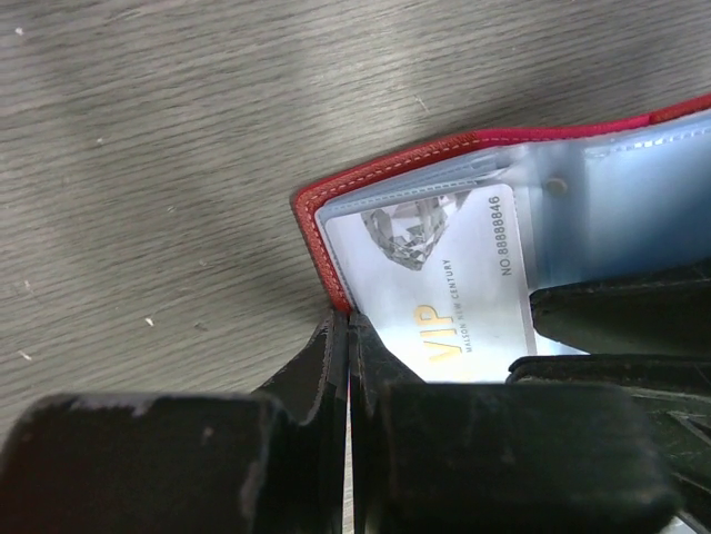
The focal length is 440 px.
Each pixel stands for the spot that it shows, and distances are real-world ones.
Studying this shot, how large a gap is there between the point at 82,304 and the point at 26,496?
4.29 inches

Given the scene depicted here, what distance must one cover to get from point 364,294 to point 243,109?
0.216 feet

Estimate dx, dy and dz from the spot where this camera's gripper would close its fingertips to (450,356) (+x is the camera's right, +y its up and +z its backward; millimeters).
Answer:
(36, -12, -1)

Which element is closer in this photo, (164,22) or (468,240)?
(164,22)

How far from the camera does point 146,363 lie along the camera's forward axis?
0.449 feet

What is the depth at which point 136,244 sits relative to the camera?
12.0 centimetres

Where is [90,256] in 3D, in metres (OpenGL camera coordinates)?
(-0.073, 0.004, -0.118)

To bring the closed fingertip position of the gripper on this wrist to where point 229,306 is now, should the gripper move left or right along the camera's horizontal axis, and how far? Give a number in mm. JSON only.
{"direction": "left", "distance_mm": 37}

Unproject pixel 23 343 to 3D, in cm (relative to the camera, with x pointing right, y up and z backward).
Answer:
(-9.4, -2.1, -12.2)

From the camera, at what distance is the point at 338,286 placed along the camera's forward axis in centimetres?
14.3

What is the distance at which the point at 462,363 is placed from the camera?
151mm

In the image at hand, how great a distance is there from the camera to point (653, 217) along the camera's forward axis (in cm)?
11.5

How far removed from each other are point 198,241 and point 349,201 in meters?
0.045

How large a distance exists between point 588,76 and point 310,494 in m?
0.151

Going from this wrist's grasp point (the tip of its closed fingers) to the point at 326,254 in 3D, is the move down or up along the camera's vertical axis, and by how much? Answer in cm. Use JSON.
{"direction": "up", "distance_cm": 2.3}

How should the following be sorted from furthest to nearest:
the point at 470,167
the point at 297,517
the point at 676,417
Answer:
the point at 470,167 → the point at 676,417 → the point at 297,517

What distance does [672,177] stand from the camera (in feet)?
0.361

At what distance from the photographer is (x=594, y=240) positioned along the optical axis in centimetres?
12.1

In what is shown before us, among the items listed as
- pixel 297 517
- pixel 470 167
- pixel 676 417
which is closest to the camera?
pixel 297 517

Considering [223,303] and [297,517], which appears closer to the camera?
[297,517]

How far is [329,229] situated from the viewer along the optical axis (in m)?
0.133

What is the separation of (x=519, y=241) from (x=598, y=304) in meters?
0.027

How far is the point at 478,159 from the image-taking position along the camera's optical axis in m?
0.120

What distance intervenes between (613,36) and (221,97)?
0.124 metres

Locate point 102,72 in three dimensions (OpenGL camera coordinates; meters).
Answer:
(-0.060, 0.046, -0.102)

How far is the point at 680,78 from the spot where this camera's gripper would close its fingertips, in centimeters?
14.7
